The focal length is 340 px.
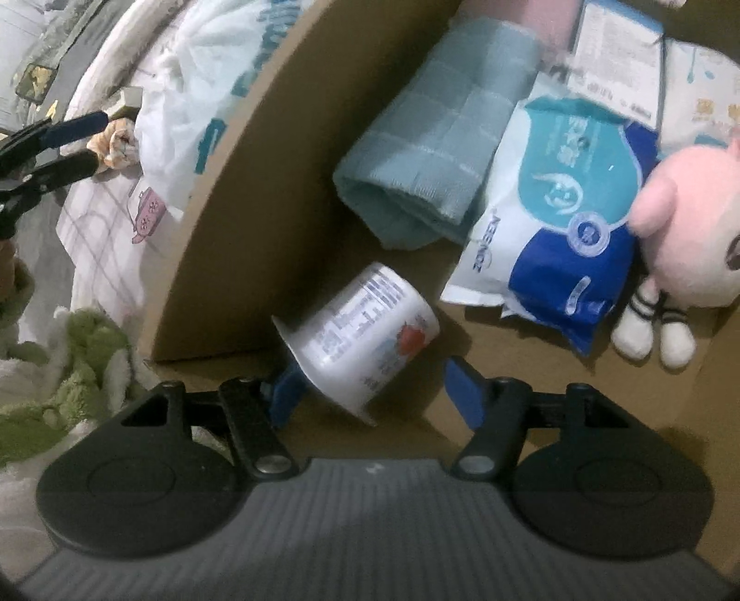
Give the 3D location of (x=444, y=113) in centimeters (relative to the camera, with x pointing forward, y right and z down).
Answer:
(16.2, 3.5, -9.0)

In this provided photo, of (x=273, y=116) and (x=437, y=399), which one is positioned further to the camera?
(x=437, y=399)

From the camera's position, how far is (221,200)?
0.123m

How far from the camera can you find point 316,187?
17.0 cm

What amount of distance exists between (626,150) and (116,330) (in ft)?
1.394

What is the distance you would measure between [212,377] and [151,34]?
1.547ft

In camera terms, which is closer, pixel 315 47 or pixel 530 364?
pixel 315 47

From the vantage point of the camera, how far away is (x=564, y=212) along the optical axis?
0.468ft

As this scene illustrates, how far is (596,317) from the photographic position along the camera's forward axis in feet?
0.449

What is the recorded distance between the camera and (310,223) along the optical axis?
0.589 ft

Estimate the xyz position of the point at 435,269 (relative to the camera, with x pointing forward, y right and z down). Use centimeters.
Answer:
(18.7, 3.2, -1.0)

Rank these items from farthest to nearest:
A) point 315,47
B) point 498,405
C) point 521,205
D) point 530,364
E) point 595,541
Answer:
point 530,364, point 521,205, point 315,47, point 498,405, point 595,541

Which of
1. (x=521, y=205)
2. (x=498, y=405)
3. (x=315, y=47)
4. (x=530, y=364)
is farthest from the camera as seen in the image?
(x=530, y=364)

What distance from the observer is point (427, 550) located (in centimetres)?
3.8

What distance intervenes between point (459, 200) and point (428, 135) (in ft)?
0.120

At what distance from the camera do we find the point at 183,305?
12.8 centimetres

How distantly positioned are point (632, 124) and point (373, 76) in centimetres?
14.4

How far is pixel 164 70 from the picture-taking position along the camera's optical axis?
15.0 centimetres

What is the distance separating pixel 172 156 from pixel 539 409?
0.186 meters

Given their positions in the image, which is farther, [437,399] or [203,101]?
[437,399]

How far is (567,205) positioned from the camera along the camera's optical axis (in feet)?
0.467

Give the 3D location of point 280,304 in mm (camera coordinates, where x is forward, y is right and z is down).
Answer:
(189, -54, 10)

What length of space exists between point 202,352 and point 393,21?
200mm
